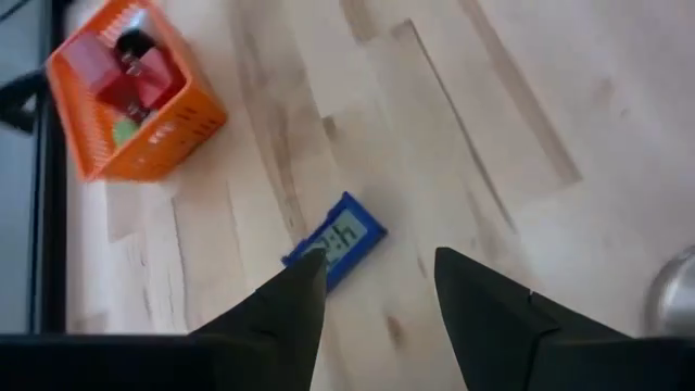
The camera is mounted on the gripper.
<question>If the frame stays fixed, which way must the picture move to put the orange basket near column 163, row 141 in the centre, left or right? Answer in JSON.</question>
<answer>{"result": "right"}</answer>
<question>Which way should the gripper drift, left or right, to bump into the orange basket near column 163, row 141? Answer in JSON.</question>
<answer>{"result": "left"}</answer>
